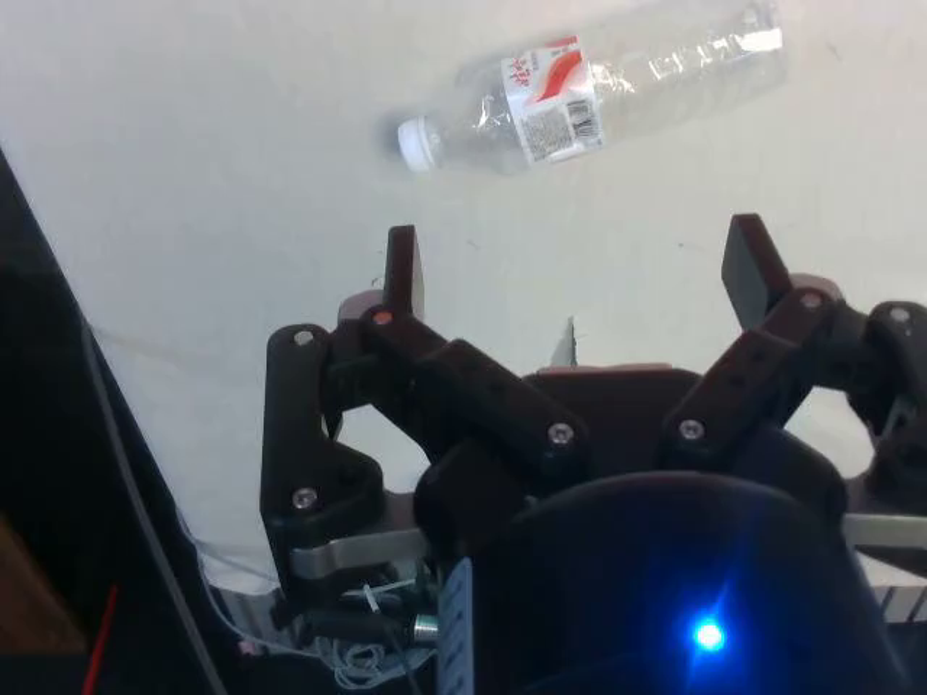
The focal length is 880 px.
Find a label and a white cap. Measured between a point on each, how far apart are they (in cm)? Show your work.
Label: pixel (548, 80), depth ≈ 49.6 cm
White cap: pixel (413, 136), depth ≈ 53.3 cm
Gap across the image ≈ 8.1 cm
Depth gap = 53.3 − 49.6 = 3.7 cm
Distance = √(gap across the image² + depth gap²) = √(8.1² + 3.7²) = 8.9 cm
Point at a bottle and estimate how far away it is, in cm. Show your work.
Pixel: (664, 64)
Edges: (402, 149), (778, 27)
Apparent size = √((778 − 402)² + (149 − 27)²) = 395 px
Physical size ≈ 23.6 cm
Depth = focal length × physical size / apparent size = 880 × 23.6 / 395 = 52.6 cm
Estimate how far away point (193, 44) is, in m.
0.530
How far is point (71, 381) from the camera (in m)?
1.473
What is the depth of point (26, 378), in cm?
147.1
